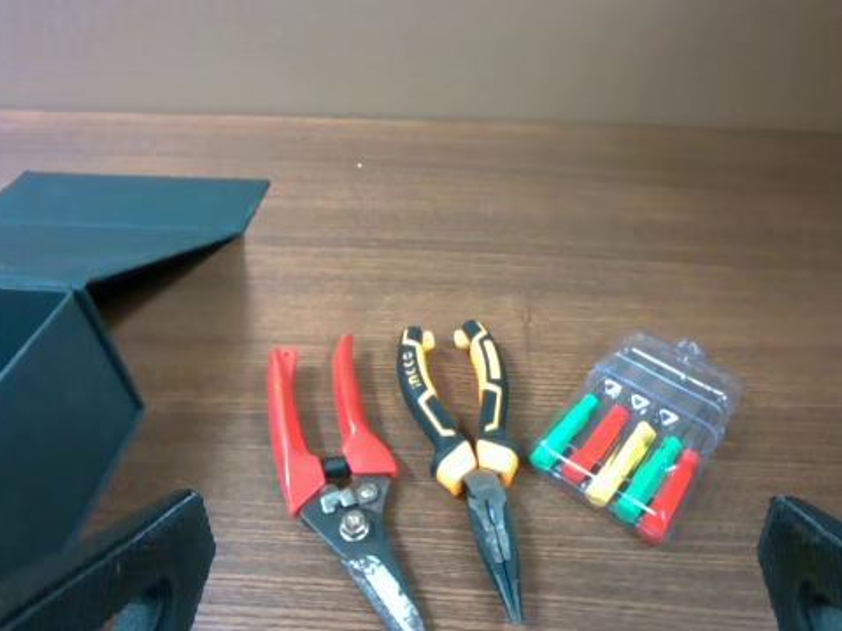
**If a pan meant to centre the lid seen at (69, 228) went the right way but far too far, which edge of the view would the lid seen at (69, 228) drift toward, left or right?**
Right.

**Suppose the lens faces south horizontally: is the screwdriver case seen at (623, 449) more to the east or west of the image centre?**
West.

